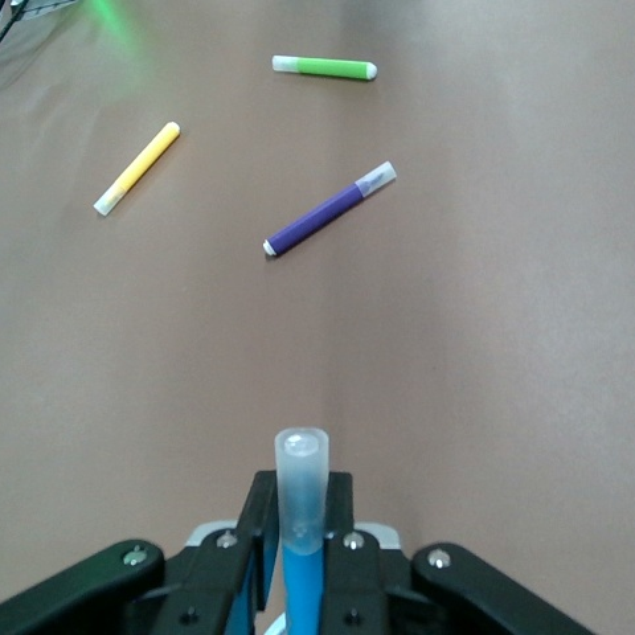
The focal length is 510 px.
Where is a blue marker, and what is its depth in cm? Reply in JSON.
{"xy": [286, 238], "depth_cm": 44.3}
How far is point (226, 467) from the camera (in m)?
0.371
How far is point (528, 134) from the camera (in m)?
0.431
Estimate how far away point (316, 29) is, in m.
0.602
